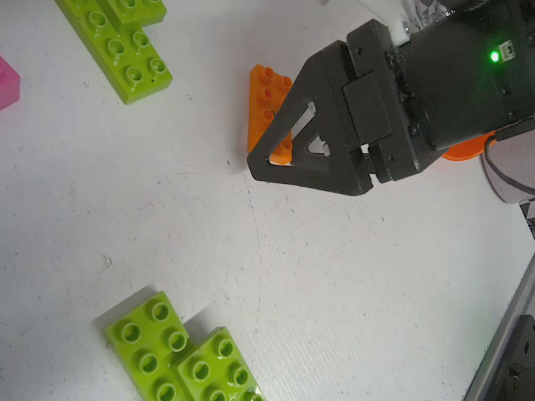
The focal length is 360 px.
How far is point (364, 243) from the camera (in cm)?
29.9
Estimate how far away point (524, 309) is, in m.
0.418
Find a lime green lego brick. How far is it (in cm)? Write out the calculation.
Position in the image: (123, 52)
Edge pixels: (90, 52), (128, 26)
Size in the image = sqrt((128 - 90)**2 + (52 - 26)**2) = 46 px
Actual size ~ 2.6 cm
Distance from the camera = focal length * actual size / size in the image = 360 * 2.6 / 46 = 20.3 cm
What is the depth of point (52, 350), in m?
0.163
